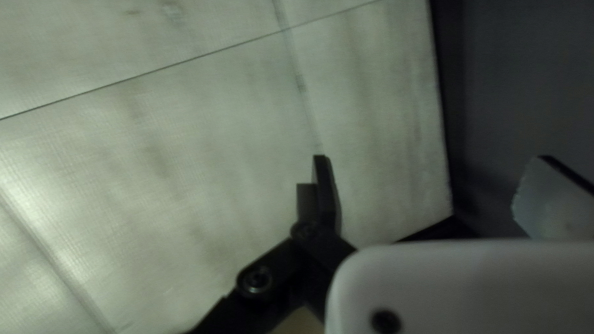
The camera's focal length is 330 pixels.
How far away from the viewer does point [34, 173] sit? 30.0 cm
How much farther from the camera is point [281, 27] than point [361, 290]? 24.4 cm
Depth order question: does point [241, 120] come after point [374, 178] going away from the camera? nope
How far back from the lens is point [264, 74]? 32.8 cm
